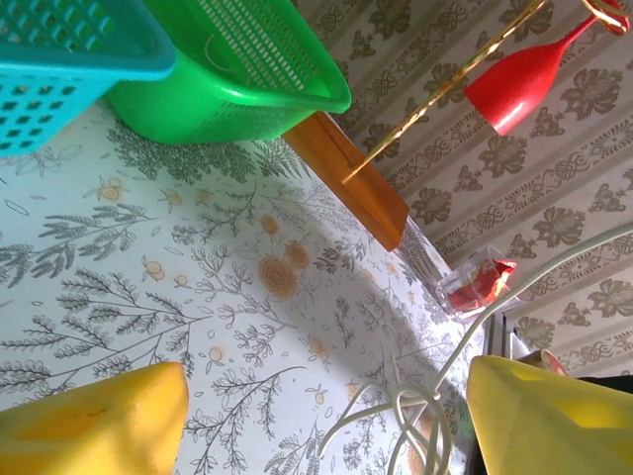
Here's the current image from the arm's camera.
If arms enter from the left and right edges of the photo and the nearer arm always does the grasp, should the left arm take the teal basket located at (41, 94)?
yes

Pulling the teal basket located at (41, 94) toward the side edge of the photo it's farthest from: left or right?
right

